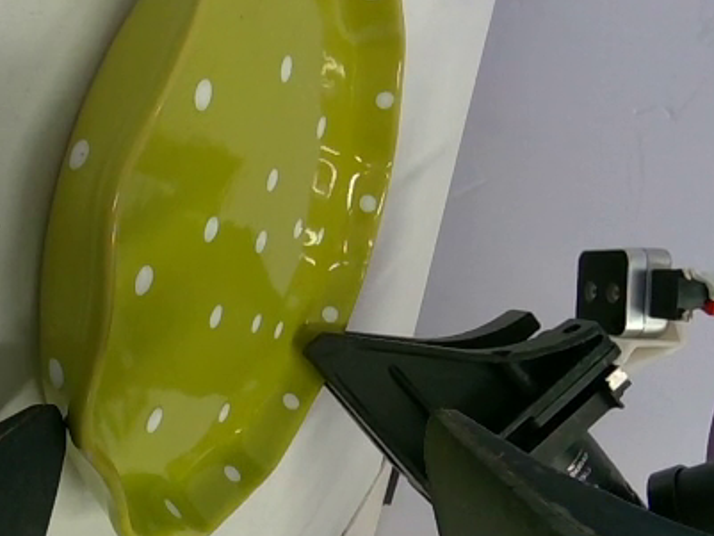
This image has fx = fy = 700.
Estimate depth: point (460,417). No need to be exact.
14 centimeters
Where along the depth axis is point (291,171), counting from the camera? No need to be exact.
23 centimeters
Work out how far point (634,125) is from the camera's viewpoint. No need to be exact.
59 centimeters
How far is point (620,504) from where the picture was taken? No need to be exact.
9 centimeters
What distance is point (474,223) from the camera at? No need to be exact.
65 centimeters
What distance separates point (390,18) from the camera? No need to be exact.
24 centimeters
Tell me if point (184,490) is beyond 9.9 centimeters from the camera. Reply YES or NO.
YES
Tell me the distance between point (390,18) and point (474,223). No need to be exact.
43 centimeters
